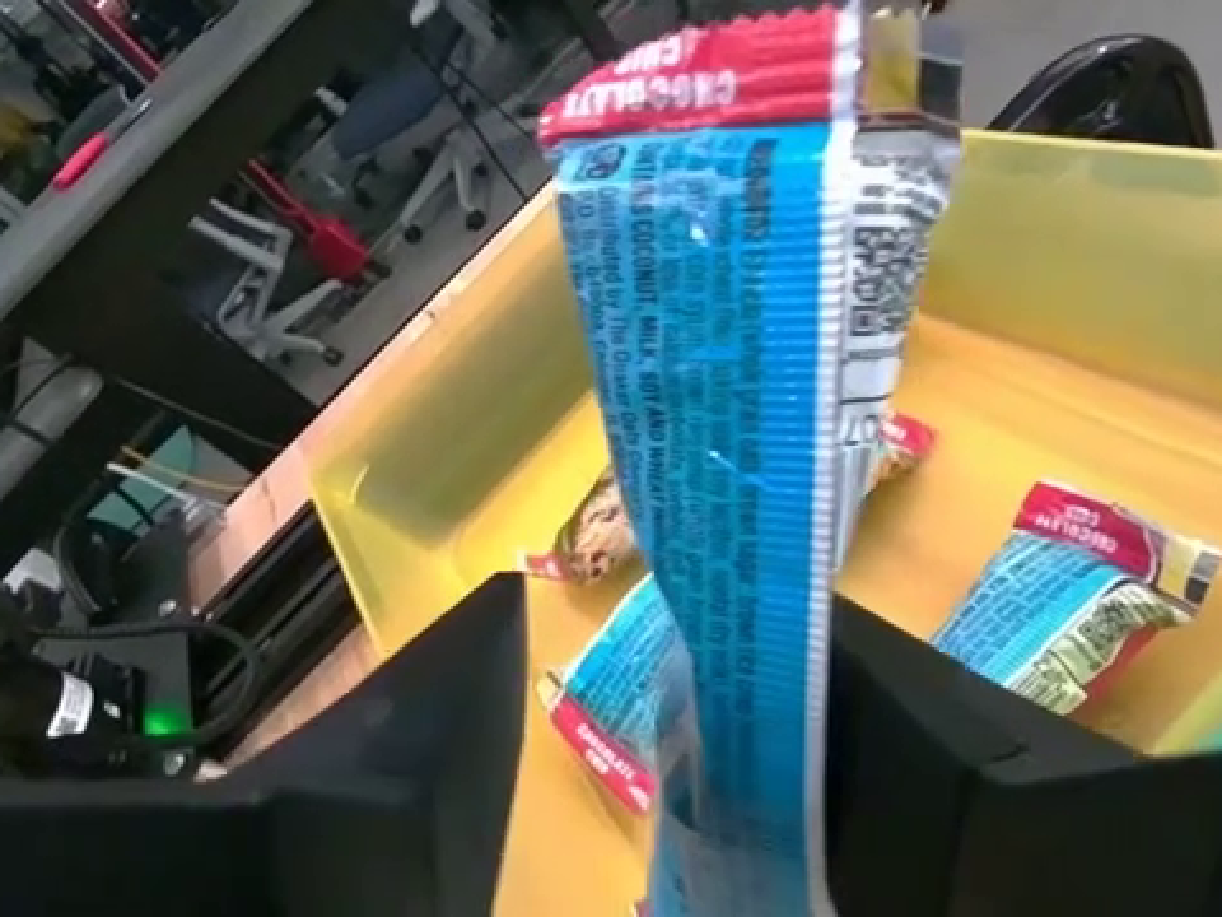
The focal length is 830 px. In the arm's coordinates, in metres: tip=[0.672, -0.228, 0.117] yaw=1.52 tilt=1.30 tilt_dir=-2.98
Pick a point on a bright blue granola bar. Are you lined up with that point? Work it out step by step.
Bright blue granola bar: pixel (731, 383)
Where the gripper would land if it went straight down: (948, 882)
Gap right in the image ≈ 0.031 m, ignoring height (the point only appears left of the landing spot because of the viewpoint)
Gap up in the image ≈ -0.019 m, ignoring height (the point only appears above the landing spot because of the viewpoint)
Image right, in the arm's axes = (cos(yaw), sin(yaw)) = (cos(1.52), sin(1.52)) = (0.051, 0.999)
Image up, in the arm's axes = (-sin(yaw), cos(yaw)) = (-0.999, 0.051)
Move = gap right × image right + gap up × image up = 0.031 × (0.051, 0.999) + (-0.019) × (-0.999, 0.051) = (0.021, 0.030) m
Target = tip + move = (0.672, -0.228) + (0.021, 0.030) = (0.693, -0.198) m
Distance to move = √(0.021² + 0.030²) = 0.037 m
Lined up (within 0.02 m)? 0.037 ≥ 0.02, so no
